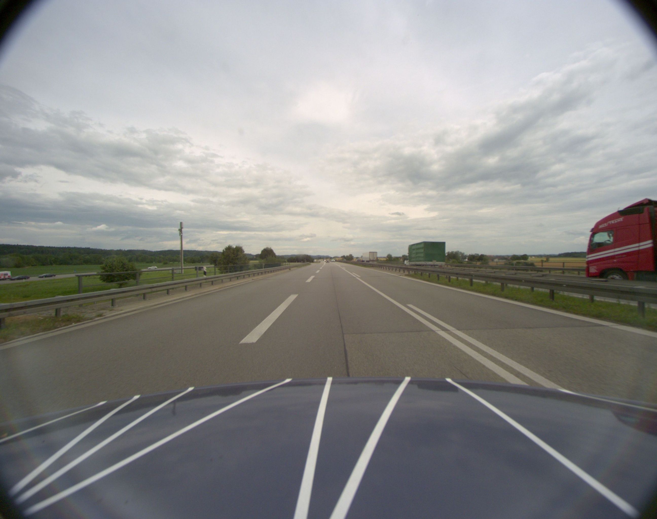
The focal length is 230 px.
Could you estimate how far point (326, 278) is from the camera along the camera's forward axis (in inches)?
753

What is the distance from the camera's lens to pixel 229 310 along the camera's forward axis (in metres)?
8.00

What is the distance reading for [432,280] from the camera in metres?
14.9

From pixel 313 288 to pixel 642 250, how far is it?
48.6ft

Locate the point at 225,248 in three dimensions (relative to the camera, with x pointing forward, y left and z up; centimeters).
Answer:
(6404, 2879, 360)

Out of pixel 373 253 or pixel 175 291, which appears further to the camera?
pixel 373 253

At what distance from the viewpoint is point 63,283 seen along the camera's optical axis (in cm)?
7081

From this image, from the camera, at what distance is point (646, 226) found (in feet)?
31.6

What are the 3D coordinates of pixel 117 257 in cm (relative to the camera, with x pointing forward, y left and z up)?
(6346, 5850, 129)

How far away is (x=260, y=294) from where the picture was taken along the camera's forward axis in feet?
37.4

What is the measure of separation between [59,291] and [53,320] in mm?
87853

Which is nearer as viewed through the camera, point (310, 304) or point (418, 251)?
point (310, 304)

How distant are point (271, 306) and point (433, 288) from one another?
26.8 feet

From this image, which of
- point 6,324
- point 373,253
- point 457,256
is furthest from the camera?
point 373,253

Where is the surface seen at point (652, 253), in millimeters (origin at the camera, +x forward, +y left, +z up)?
(9430, -13195, 351)

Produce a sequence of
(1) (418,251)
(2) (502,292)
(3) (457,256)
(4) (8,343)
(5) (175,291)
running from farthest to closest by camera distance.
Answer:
(1) (418,251) → (3) (457,256) → (5) (175,291) → (2) (502,292) → (4) (8,343)

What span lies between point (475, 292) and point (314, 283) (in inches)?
383

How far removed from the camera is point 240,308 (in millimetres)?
8335

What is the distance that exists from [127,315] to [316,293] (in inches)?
274

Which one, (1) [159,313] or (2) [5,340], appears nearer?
(2) [5,340]

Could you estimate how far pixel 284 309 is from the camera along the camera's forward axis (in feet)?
26.1

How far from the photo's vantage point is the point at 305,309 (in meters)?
7.78

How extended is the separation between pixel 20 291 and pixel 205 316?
9749 cm
